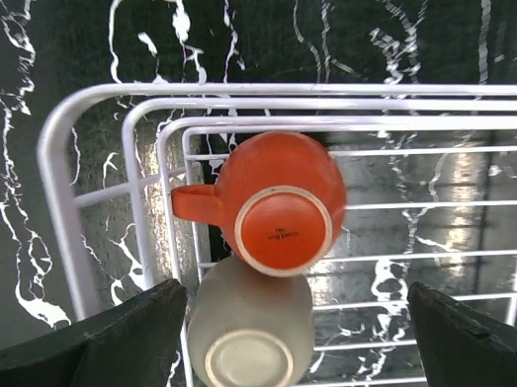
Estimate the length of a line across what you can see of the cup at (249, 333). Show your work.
Physical size: about 5.8 cm
Edges: (188, 337), (314, 330)
Size in the image = sqrt((314 - 188)^2 + (337 - 330)^2) = 126 px
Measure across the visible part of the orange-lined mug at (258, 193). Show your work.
Physical size: about 6.1 cm
Edges: (231, 153), (308, 267)
Size in the image = sqrt((308 - 231)^2 + (267 - 153)^2) = 138 px
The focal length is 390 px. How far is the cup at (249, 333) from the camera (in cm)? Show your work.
Distance from the camera = focal length * physical size / size in the image = 390 * 5.8 / 126 = 18.0 cm
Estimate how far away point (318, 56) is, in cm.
20.6
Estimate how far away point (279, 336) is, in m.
0.170
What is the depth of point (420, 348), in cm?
13.9
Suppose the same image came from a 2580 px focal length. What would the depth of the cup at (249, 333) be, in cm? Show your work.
Distance from the camera = focal length * physical size / size in the image = 2580 * 5.8 / 126 = 118.8 cm
